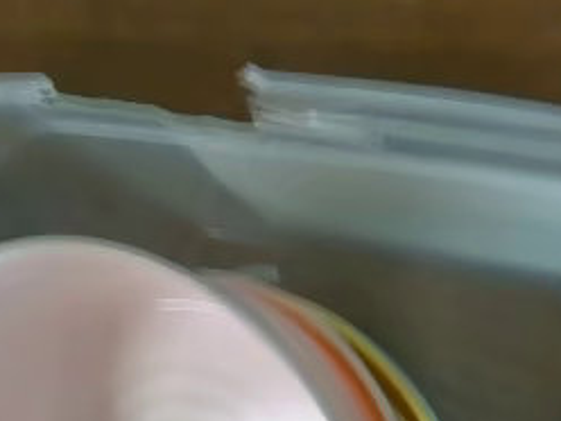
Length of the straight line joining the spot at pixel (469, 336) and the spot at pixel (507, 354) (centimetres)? The distance is about 1.1 centimetres.
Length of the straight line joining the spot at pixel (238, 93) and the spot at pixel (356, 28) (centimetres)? The distance is about 4.4 centimetres.
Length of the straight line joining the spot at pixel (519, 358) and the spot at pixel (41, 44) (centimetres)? The distance is about 21.2 centimetres.
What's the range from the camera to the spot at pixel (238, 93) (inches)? 9.8 inches, roughly.
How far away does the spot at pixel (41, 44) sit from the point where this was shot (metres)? About 0.291 metres.
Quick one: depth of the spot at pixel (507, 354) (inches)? 7.8 inches.
